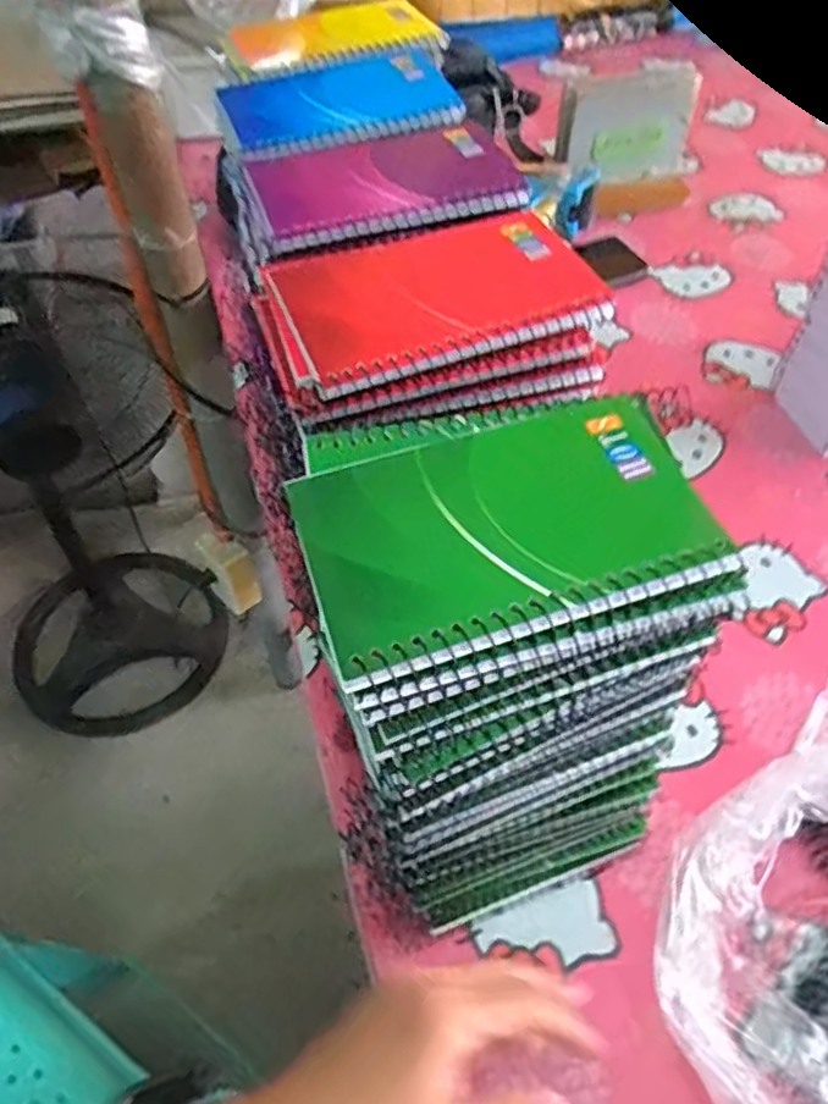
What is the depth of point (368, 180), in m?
0.402
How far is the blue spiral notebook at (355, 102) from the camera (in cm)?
46.0
